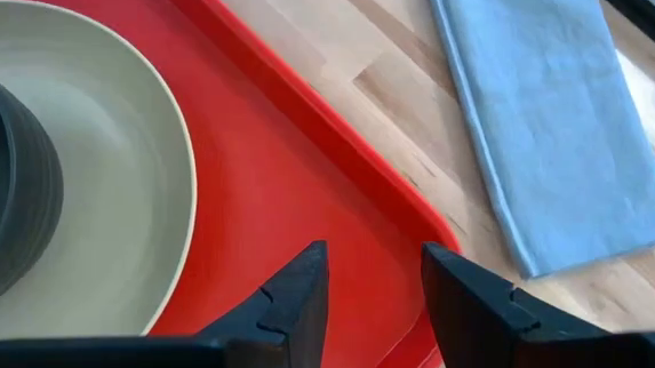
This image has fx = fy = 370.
the blue cloth located at (556,134) distance to camera: 0.245 meters
the spot at pixel (280,210) distance from lens: 0.248 meters
the blue cloth located at (556,134) / the spot at pixel (554,289) distance: 0.104 meters
distance from camera to the spot at pixel (554,289): 0.235 meters
estimated depth of the spot at pixel (420,298): 0.236 meters
the spot at pixel (529,234) camera distance: 0.231 meters
measured depth of the spot at pixel (142,1): 0.275 meters
the spot at pixel (121,119) camera depth: 0.253 meters
